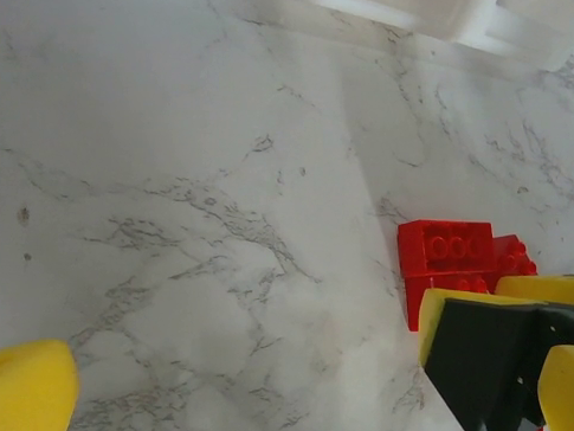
1. Which is farther from the spot the photo was taken from, the red legos at [452, 257] or the spot at pixel [90, 364]? Answer in a sentence.
It's the red legos at [452, 257].
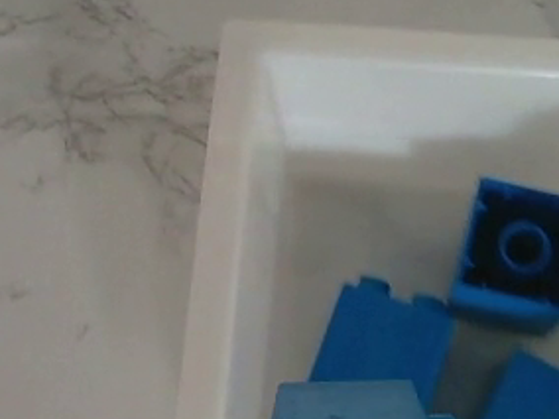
2. Which is farther from the spot the photo was taken from, the spot at pixel [178, 67] or the spot at pixel [420, 335]? Answer in a sentence.
It's the spot at pixel [178, 67].
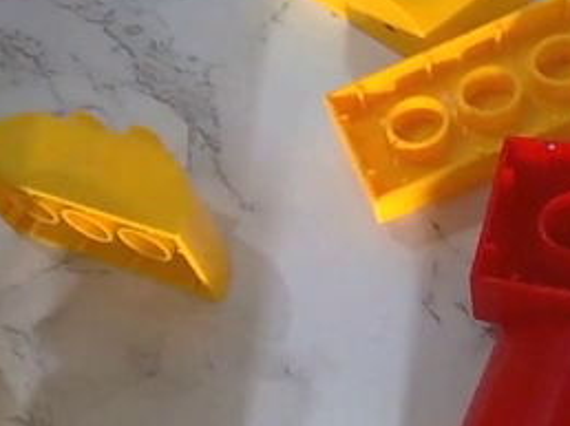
3. Which is farther from the spot the photo was taken from, the spot at pixel [314, 131] or the yellow legos at [98, 199]? Answer in a sentence.
It's the spot at pixel [314, 131].
